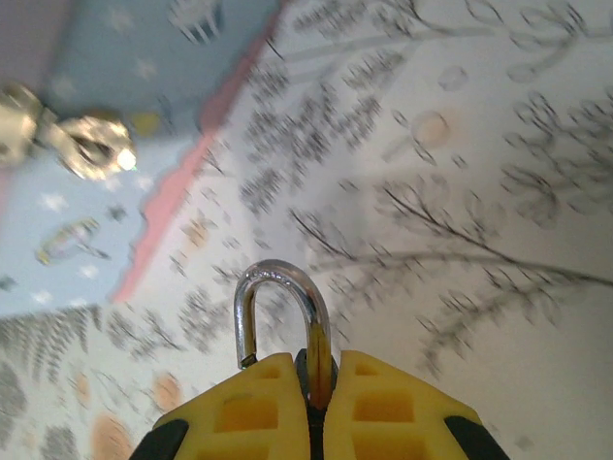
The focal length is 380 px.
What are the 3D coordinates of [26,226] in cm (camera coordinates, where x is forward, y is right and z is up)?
(12.9, -9.5, 0.1)

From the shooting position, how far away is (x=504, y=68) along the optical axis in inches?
3.55

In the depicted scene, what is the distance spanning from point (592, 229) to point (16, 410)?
0.32 m

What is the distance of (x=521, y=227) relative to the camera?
0.286 feet

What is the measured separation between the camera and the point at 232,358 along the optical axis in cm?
13.8

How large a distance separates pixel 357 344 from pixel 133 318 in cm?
11.5

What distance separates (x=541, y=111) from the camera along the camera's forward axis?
3.37 inches

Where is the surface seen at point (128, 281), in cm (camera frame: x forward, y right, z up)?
(17.7, -8.3, -2.4)

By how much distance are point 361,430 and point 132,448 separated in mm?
159

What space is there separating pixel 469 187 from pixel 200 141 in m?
0.10

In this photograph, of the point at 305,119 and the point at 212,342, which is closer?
the point at 305,119

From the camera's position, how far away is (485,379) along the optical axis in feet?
0.30

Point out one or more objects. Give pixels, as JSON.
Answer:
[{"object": "shiny metal fitting", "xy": [88, 145]}]

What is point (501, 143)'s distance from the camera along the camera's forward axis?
90 millimetres

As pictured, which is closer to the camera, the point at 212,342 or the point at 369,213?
the point at 369,213

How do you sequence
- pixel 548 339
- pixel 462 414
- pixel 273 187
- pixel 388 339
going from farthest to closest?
pixel 273 187, pixel 388 339, pixel 548 339, pixel 462 414

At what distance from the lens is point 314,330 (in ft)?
0.28

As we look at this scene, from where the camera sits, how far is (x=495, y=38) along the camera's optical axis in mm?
91
